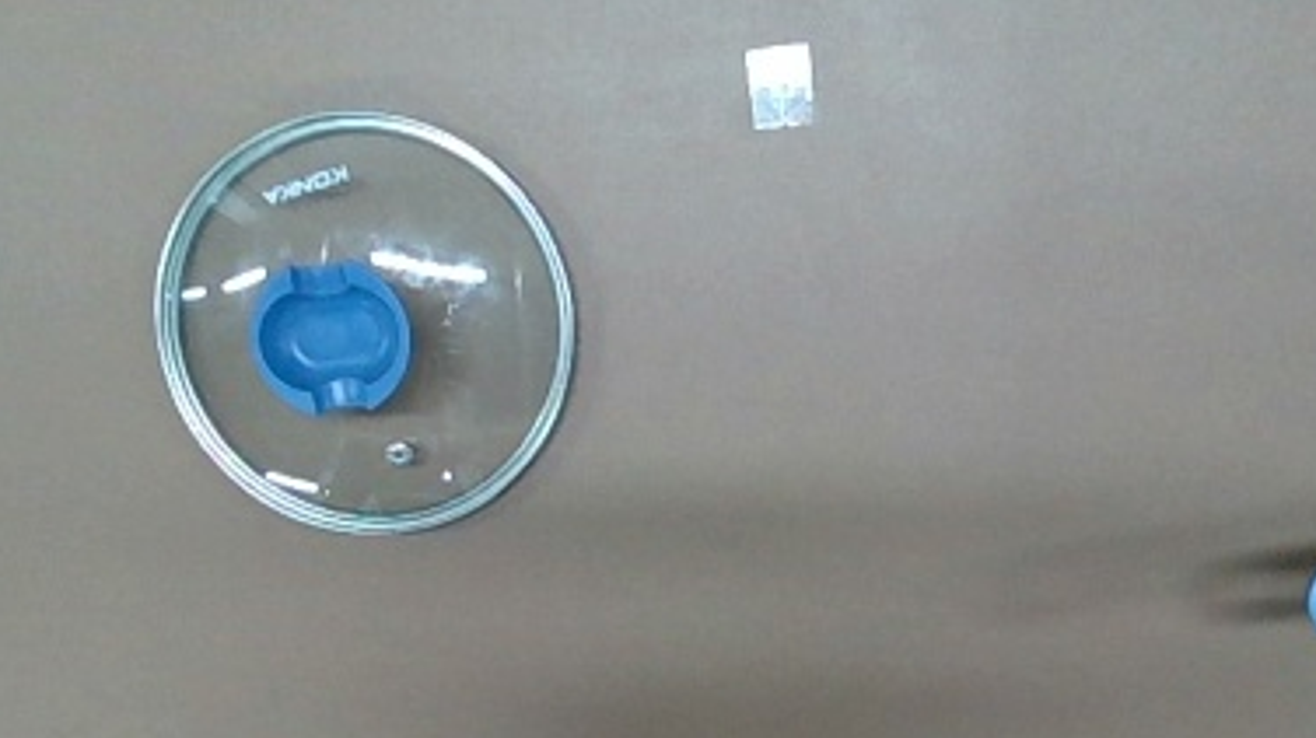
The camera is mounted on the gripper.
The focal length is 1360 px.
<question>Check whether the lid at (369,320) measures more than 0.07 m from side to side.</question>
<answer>Yep.</answer>
